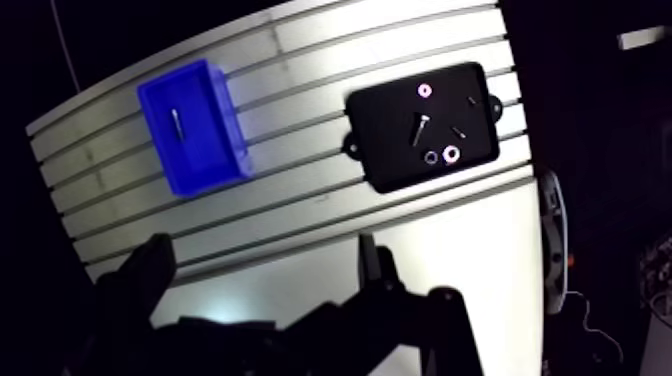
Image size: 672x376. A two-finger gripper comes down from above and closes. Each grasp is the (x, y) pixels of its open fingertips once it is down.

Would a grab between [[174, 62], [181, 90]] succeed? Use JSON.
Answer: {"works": true}

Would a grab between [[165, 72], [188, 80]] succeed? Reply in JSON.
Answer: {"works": false, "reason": "off_balance"}

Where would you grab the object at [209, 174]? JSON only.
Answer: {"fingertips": [[210, 119], [243, 106]]}

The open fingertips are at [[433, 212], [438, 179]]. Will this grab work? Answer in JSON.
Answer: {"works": false, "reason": "finger_hits_object"}

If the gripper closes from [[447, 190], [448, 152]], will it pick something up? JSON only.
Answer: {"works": true}

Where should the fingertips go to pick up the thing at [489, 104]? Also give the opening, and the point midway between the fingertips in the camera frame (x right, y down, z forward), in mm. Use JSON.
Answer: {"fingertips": [[451, 154], [474, 178]], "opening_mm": 55, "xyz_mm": [194, -46, 544]}

